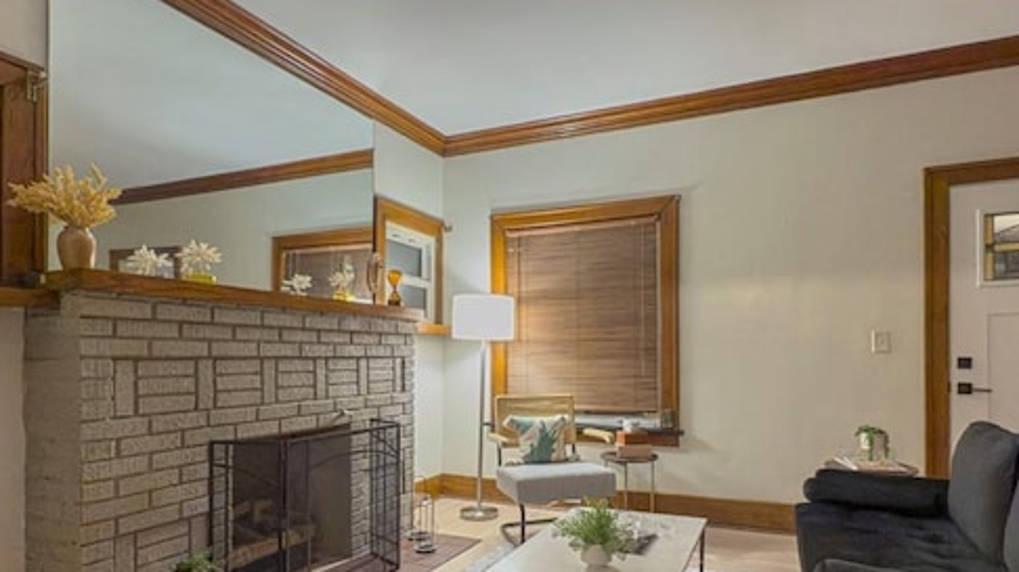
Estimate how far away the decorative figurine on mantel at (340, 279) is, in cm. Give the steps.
Edges: (345, 257), (345, 301)
Real size ~ 26.7 cm
Size in the image = 301 - 257 = 44 px
Focal length ~ 590 px
Depth = focal length * real size / size in the image = 590 * 26.7 / 44 = 358.0 cm
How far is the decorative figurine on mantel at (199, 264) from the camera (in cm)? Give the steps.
Edges: (176, 259), (222, 259)
Real size ~ 19.6 cm
Size in the image = 222 - 176 = 46 px
Depth = focal length * real size / size in the image = 590 * 19.6 / 46 = 251.4 cm
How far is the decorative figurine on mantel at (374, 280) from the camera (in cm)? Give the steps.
Edges: (374, 250), (375, 304)
Real size ~ 34.0 cm
Size in the image = sqrt((375 - 374)**2 + (304 - 250)**2) = 54 px
Depth = focal length * real size / size in the image = 590 * 34.0 / 54 = 371.5 cm
